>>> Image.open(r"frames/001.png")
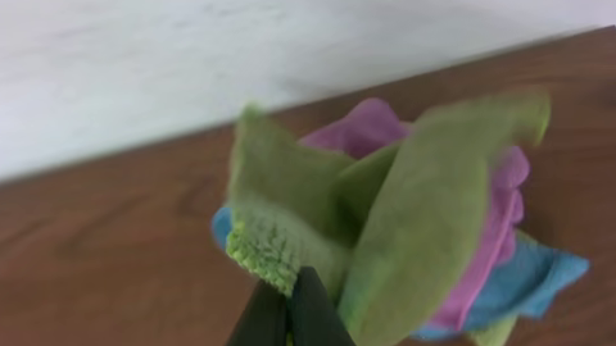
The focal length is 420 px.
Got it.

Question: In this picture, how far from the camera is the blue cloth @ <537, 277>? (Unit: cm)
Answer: around 34.6 cm

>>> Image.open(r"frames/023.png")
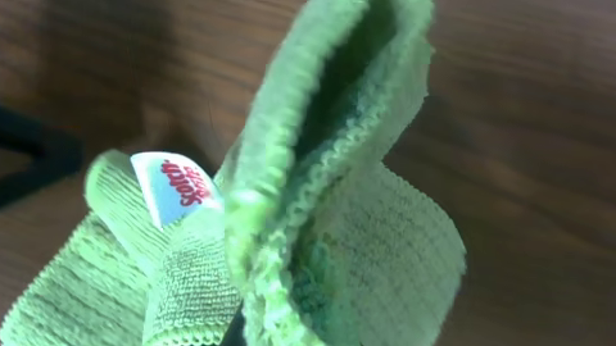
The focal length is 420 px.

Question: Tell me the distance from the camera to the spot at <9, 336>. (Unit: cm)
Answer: around 16.2 cm

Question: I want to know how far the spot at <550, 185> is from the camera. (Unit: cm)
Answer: around 20.1 cm

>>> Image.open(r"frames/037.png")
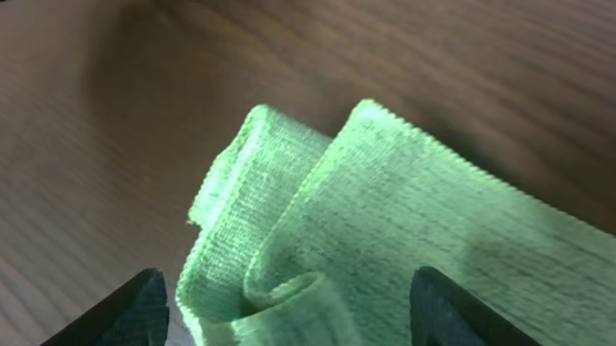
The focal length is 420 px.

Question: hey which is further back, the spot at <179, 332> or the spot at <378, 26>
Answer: the spot at <378, 26>

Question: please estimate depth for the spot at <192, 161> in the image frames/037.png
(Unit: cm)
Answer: around 21.6 cm

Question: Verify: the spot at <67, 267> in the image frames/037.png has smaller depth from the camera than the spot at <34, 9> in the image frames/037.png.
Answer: yes

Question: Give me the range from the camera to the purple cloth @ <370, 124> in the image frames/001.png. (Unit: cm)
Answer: around 39.3 cm

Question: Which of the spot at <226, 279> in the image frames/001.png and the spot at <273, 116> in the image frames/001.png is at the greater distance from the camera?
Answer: the spot at <273, 116> in the image frames/001.png

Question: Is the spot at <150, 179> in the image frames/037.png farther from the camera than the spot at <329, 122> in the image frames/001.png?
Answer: no

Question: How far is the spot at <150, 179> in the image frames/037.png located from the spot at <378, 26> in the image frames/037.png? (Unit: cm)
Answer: around 15.0 cm

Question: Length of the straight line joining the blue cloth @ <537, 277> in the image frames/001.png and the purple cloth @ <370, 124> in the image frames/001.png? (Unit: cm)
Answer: around 18.4 cm

